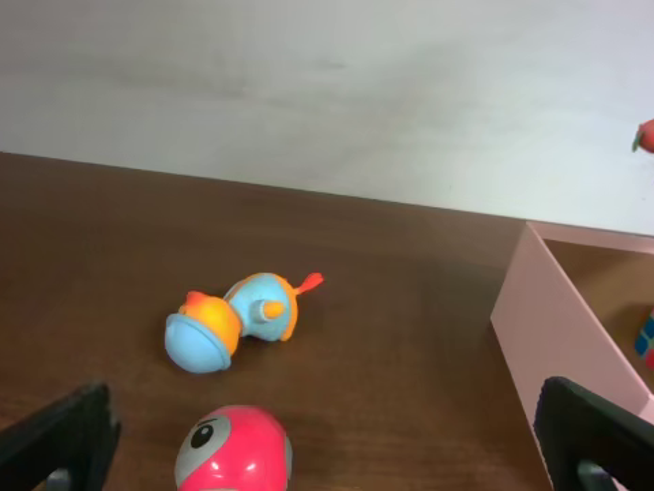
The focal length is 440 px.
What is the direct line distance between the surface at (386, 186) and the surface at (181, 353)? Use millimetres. I get 401 mm.
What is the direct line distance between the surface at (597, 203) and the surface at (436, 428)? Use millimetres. I get 471 mm.
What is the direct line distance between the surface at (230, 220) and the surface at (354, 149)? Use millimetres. I get 196 mm.
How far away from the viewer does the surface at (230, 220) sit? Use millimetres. 530 mm or so.
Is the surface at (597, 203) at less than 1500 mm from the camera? Yep.
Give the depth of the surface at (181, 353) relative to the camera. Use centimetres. 30.3 cm.
